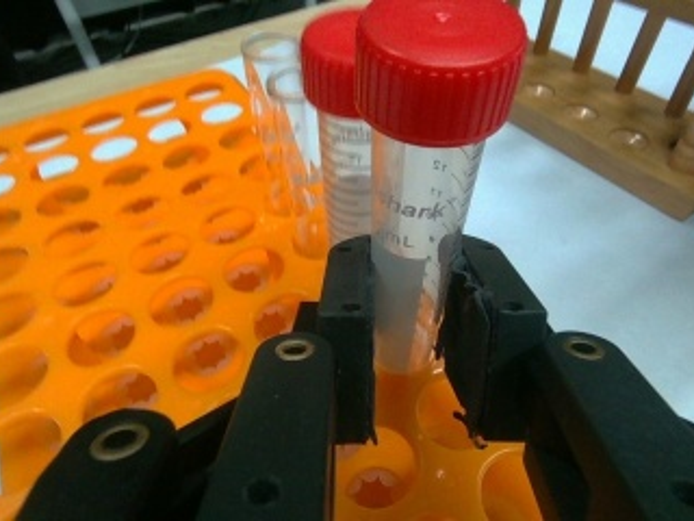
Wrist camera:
What's the range from the camera to the wooden rack @ <643, 140> in cm?
23.2 cm
What's the range from the camera to the orange rack @ <92, 250> in cm?
15.2 cm
What's the range from the camera to the red cap @ <441, 83> in cm?
4.6 cm
What's the range from the camera to the spot at pixel <345, 211> in cm?
9.3 cm
What's the range from the camera to the spot at pixel <44, 196> in cm?
17.2 cm
